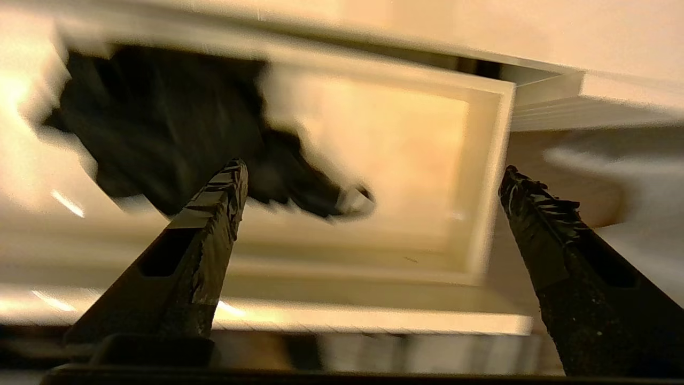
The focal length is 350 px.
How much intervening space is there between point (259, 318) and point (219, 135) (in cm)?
14.7

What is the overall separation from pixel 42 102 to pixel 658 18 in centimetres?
52.8

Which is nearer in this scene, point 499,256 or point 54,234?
point 54,234

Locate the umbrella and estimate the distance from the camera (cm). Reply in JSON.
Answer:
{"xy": [161, 123], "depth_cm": 27.3}

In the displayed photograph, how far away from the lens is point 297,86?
0.353m

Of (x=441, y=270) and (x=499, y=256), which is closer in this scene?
(x=441, y=270)

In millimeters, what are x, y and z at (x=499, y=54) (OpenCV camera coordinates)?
(116, -102, 253)

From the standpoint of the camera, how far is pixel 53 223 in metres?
0.337

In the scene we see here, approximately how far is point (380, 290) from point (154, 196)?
8.45 inches

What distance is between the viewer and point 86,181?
0.335 metres

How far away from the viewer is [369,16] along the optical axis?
23.4 cm

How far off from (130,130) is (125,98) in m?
0.025

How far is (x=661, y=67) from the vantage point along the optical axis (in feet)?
0.900

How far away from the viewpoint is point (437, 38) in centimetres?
24.3

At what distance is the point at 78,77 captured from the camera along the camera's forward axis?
272 millimetres

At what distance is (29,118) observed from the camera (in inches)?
12.52

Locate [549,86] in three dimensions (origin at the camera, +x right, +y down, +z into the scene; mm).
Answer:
(178, -92, 295)
